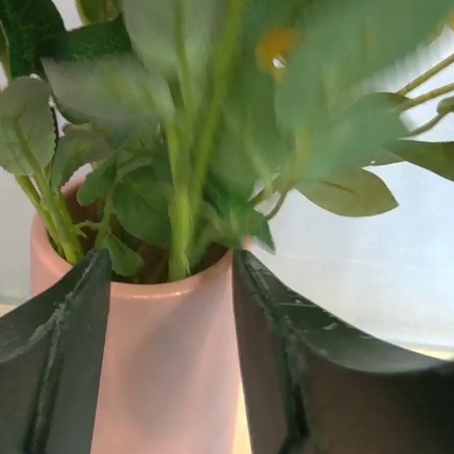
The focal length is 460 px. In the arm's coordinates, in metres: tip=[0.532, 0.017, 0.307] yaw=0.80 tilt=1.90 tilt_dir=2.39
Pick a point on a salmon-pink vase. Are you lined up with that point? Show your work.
Salmon-pink vase: at (170, 370)
Going straight down, the gripper lands at: (170, 261)
Offset right in the picture ~ 0.001 m
Offset up in the picture ~ -0.007 m
Picture right, in the arm's axes = (cos(yaw), sin(yaw)) = (cos(0.80), sin(0.80)) = (0.697, 0.717)
Picture up, in the arm's axes = (-sin(yaw), cos(yaw)) = (-0.717, 0.697)
Move = offset right * picture right + offset up * picture up = 0.001 * (0.697, 0.717) + (-0.007) * (-0.717, 0.697) = (0.006, -0.004) m
New position = tip + move = (0.532, 0.017) + (0.006, -0.004) = (0.538, 0.013) m
Distance to move = sqrt(0.006**2 + (-0.004)**2) = 0.007 m
Lined up (within 0.02 m)? 0.007 < 0.02, so yes
